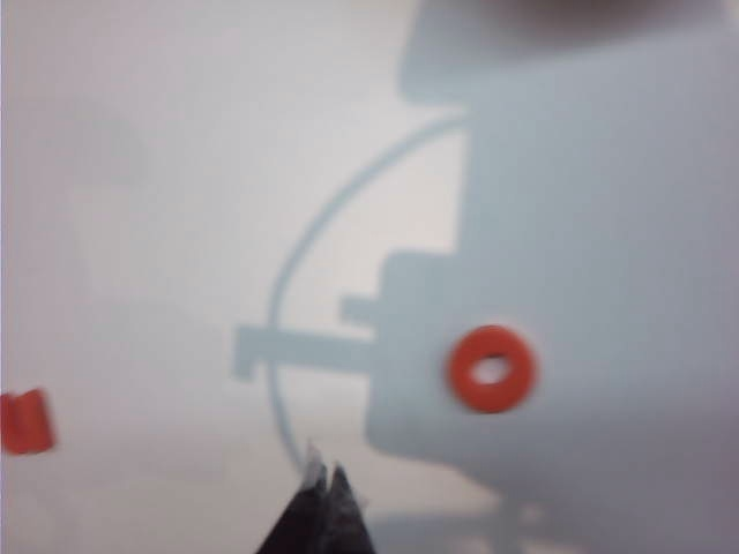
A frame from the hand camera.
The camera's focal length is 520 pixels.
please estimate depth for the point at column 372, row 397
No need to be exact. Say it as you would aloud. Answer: One hundred sixty-eight millimetres.
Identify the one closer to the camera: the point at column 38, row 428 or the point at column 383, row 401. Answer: The point at column 383, row 401.
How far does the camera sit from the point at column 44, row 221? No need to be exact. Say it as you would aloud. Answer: One hundred ninety-one millimetres.
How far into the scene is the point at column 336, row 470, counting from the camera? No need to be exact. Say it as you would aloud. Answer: One hundred seventy-two millimetres.
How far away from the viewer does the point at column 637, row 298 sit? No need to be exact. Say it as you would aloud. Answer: One hundred forty-five millimetres.
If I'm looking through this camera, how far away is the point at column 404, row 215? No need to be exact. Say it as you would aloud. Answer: One hundred fifty-eight millimetres.
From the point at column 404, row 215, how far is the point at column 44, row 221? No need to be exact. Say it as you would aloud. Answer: One hundred thirty-three millimetres.
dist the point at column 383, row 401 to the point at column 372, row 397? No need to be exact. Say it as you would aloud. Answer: Four millimetres.
